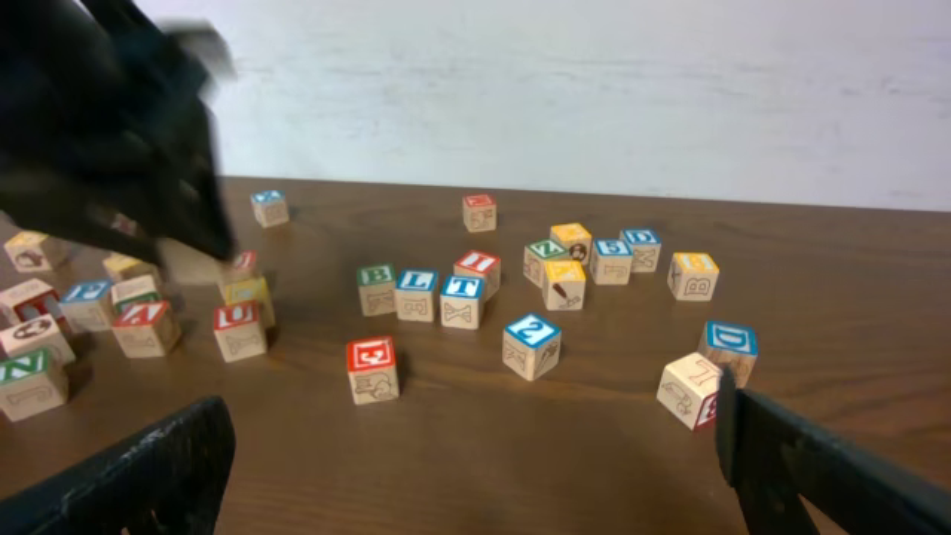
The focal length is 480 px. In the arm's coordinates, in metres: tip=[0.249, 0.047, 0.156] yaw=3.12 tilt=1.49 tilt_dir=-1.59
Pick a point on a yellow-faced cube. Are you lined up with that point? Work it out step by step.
Yellow-faced cube: pixel (691, 275)
Spot straight below the gripper: below the image
Offset right in the image ≈ 0.177 m
Offset up in the image ≈ 0.283 m
Image right, in the arm's axes = (cos(yaw), sin(yaw)) = (cos(3.12), sin(3.12)) = (-1.000, 0.022)
Image up, in the arm's axes = (-sin(yaw), cos(yaw)) = (-0.022, -1.000)
Move = offset right × image right + offset up × image up = 0.177 × (-1.000, 0.022) + 0.283 × (-0.022, -1.000) = (-0.183, -0.279) m
Target = tip + move = (0.249, 0.047) + (-0.183, -0.279) = (0.066, -0.232) m
Distance to move = √((-0.183)² + (-0.279)²) = 0.334 m
Lined up (within 0.02 m)? 0.334 ≥ 0.02, so no
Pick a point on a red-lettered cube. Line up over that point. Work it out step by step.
Red-lettered cube: pixel (239, 329)
Spot straight below the gripper: below the image
Offset right in the image ≈ -0.171 m
Offset up in the image ≈ 0.208 m
Image right, in the arm's axes = (cos(yaw), sin(yaw)) = (cos(3.12), sin(3.12)) = (-1.000, 0.022)
Image up, in the arm's axes = (-sin(yaw), cos(yaw)) = (-0.022, -1.000)
Move = offset right × image right + offset up × image up = -0.171 × (-1.000, 0.022) + 0.208 × (-0.022, -1.000) = (0.166, -0.212) m
Target = tip + move = (0.249, 0.047) + (0.166, -0.212) = (0.415, -0.165) m
Distance to move = √(0.166² + (-0.212)²) = 0.269 m
Lined up to begin with (within 0.02 m)? 0.269 ≥ 0.02, so no
